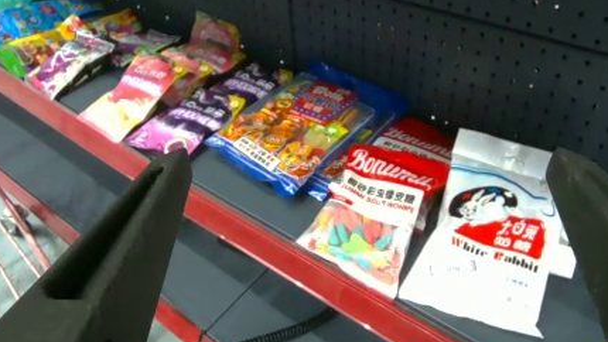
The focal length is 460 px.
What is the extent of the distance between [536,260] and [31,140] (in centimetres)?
129.6

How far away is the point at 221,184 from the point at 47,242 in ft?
2.51

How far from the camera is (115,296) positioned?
0.277 ft

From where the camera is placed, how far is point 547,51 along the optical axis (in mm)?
508

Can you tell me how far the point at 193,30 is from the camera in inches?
35.20

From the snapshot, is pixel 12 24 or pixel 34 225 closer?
pixel 12 24

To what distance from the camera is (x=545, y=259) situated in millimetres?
447

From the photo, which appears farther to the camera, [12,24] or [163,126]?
[12,24]

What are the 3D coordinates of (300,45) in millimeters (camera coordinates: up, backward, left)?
(199, -751, 4)

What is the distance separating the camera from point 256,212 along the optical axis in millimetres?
568

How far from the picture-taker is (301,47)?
750 millimetres

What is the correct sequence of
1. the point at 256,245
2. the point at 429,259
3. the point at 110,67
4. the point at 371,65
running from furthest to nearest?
the point at 110,67
the point at 371,65
the point at 256,245
the point at 429,259

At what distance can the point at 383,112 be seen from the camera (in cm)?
65.5

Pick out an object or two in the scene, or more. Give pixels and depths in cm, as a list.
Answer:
- white candy bag (501, 232): 46.7 cm

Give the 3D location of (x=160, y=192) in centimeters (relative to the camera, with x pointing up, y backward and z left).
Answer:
(-0.5, -10.8, 3.2)

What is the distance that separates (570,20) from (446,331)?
350mm

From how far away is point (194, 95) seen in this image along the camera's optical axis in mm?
748

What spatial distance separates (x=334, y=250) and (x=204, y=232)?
59.7 cm
